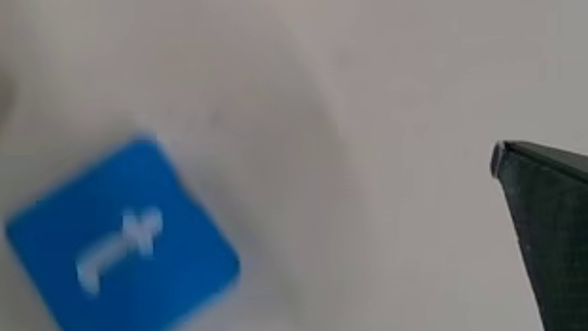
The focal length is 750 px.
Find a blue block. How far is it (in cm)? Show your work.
Pixel: (123, 256)
Opposite edges: (46, 304), (197, 203)
Size in pixels = √((197 - 46)² + (304 - 203)²) = 182 px
Actual size ≈ 3.3 cm
Depth = focal length · actual size / size in pixels = 750 · 3.3 / 182 = 13.6 cm
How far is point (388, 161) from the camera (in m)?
0.15
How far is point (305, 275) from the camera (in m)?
0.15
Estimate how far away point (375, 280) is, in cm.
14.4
